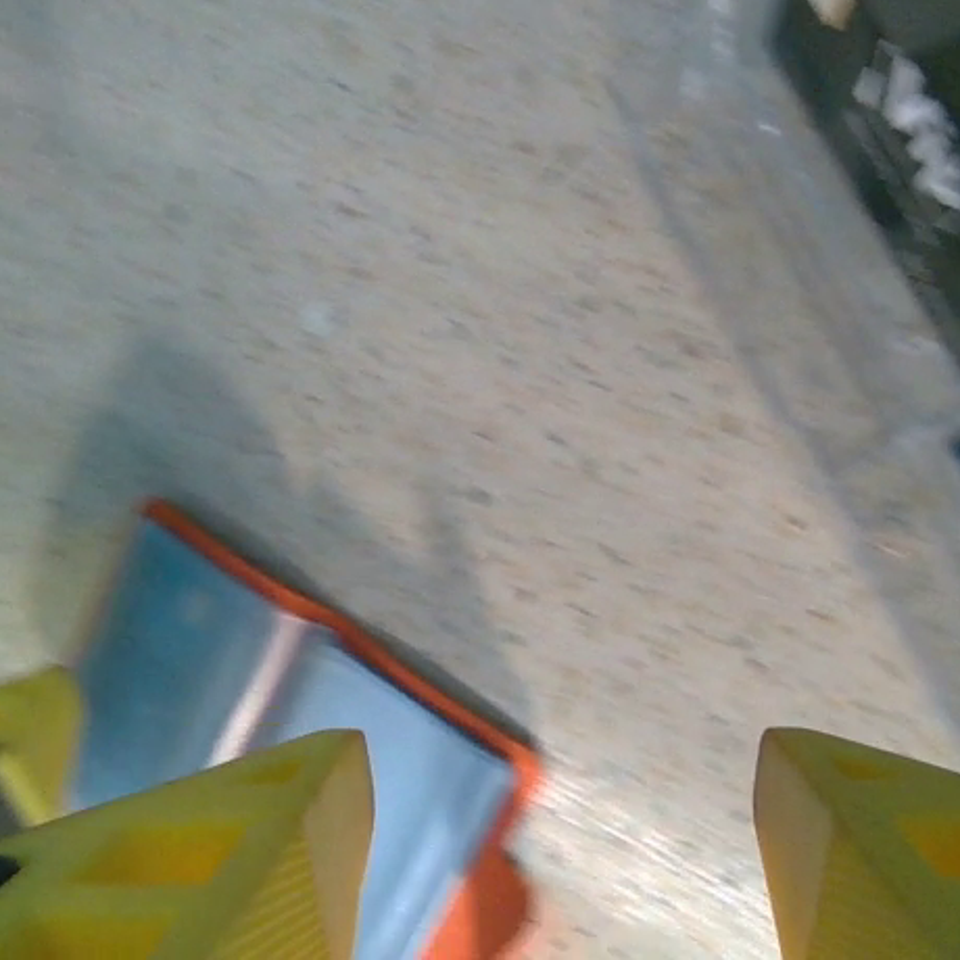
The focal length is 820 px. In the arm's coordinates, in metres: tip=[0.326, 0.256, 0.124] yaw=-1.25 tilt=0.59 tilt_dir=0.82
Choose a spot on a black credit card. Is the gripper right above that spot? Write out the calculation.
Black credit card: pixel (954, 157)
Spot straight below the gripper: (701, 630)
Error right in the picture ≈ 0.052 m
Error up in the picture ≈ 0.086 m
Picture right, in the arm's axes = (cos(yaw), sin(yaw)) = (cos(-1.25), sin(-1.25)) = (0.315, -0.949)
Picture up, in the arm's axes = (-sin(yaw), cos(yaw)) = (0.949, 0.315)
Move = error right * picture right + error up * picture up = 0.052 * (0.315, -0.949) + 0.086 * (0.949, 0.315) = (0.098, -0.022) m
New position = tip + move = (0.326, 0.256) + (0.098, -0.022) = (0.424, 0.234) m
Length of the move = sqrt(0.098^2 + (-0.022)^2) = 0.100 m
Lined up (within 0.02 m)? 0.100 >= 0.02, so no
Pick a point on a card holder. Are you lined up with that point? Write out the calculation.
Card holder: pixel (297, 689)
Spot straight below the gripper: (701, 630)
Error right in the picture ≈ -0.109 m
Error up in the picture ≈ -0.018 m
Picture right, in the arm's axes = (cos(yaw), sin(yaw)) = (cos(-1.25), sin(-1.25)) = (0.315, -0.949)
Picture up, in the arm's axes = (-sin(yaw), cos(yaw)) = (0.949, 0.315)
Move = error right * picture right + error up * picture up = -0.109 * (0.315, -0.949) + (-0.018) * (0.949, 0.315) = (-0.051, 0.098) m
New position = tip + move = (0.326, 0.256) + (-0.051, 0.098) = (0.275, 0.354) m
Length of the move = sqrt((-0.051)^2 + 0.098^2) = 0.110 m
Lined up (within 0.02 m)? 0.110 >= 0.02, so no
